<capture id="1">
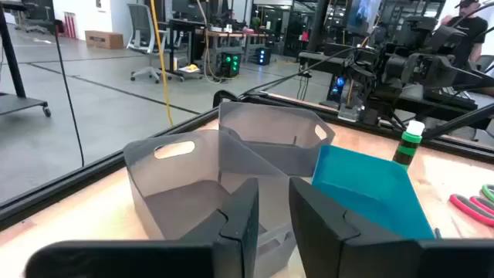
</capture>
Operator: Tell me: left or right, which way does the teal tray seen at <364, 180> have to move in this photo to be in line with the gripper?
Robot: left
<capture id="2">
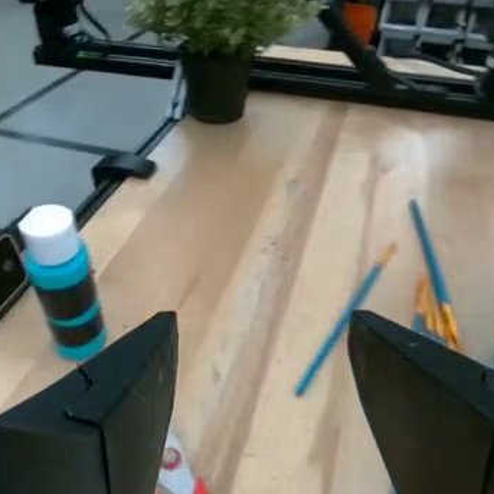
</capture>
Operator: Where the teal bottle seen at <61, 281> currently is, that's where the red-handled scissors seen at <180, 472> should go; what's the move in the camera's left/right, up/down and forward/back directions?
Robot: left 65 mm, up 96 mm and forward 13 mm
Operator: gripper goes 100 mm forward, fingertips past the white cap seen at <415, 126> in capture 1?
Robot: nope
